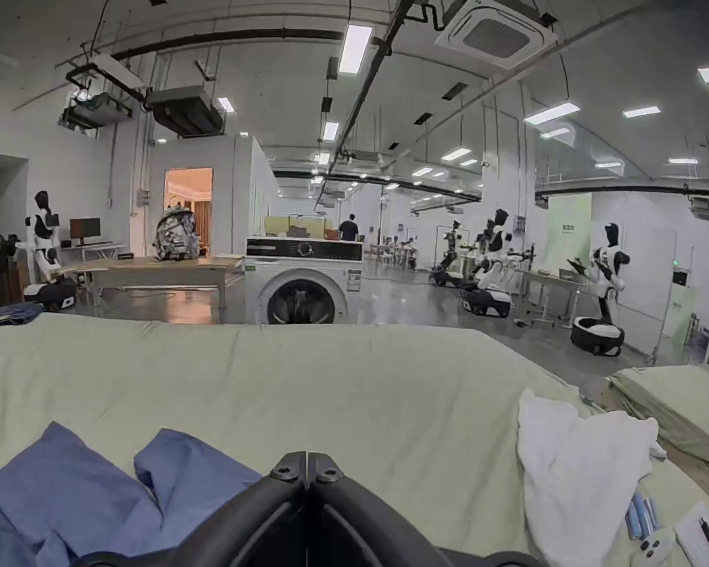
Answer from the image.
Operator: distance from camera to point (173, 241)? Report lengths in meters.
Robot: It's about 1.243 m away.
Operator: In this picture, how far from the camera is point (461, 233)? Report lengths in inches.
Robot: Its depth is about 271.0 in.
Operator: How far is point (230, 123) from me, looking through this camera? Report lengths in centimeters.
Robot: It's 685.0 cm away.
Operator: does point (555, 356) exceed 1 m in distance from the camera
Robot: Yes
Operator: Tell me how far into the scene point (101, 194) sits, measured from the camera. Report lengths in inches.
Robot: About 172.9 in from the camera.
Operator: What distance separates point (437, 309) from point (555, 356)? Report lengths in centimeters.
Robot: approx 195.5 cm
